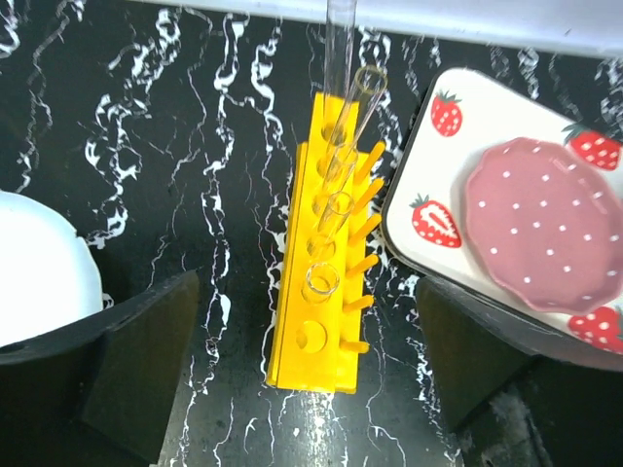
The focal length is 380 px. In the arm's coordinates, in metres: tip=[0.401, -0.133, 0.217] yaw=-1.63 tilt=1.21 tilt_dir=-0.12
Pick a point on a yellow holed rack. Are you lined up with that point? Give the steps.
Yellow holed rack: at (316, 345)
Where the gripper would land if it went straight down: (269, 332)
Offset right in the image ≈ 0.026 m
Offset up in the image ≈ -0.015 m
Image right, in the arm's axes = (cos(yaw), sin(yaw)) = (cos(-1.63), sin(-1.63)) = (-0.059, -0.998)
Image up, in the arm's axes = (-sin(yaw), cos(yaw)) = (0.998, -0.059)
Move = offset right × image right + offset up × image up = 0.026 × (-0.059, -0.998) + (-0.015) × (0.998, -0.059) = (-0.017, -0.025) m
Goal = tip + move = (0.401, -0.133) + (-0.017, -0.025) = (0.384, -0.158) m
Distance to move = √((-0.017)² + (-0.025)²) = 0.030 m
Lined up (within 0.02 m)? 0.030 ≥ 0.02, so no
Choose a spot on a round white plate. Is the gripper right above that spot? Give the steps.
Round white plate: at (51, 281)
Where the gripper would land if it went straight down: (269, 332)
Offset right in the image ≈ -0.179 m
Offset up in the image ≈ 0.031 m
Image right, in the arm's axes = (cos(yaw), sin(yaw)) = (cos(-1.63), sin(-1.63)) = (-0.059, -0.998)
Image up, in the arm's axes = (-sin(yaw), cos(yaw)) = (0.998, -0.059)
Move = offset right × image right + offset up × image up = -0.179 × (-0.059, -0.998) + 0.031 × (0.998, -0.059) = (0.041, 0.177) m
Goal = tip + move = (0.401, -0.133) + (0.041, 0.177) = (0.442, 0.044) m
Distance to move = √(0.041² + 0.177²) = 0.182 m
Lined up (within 0.02 m)? 0.182 ≥ 0.02, so no
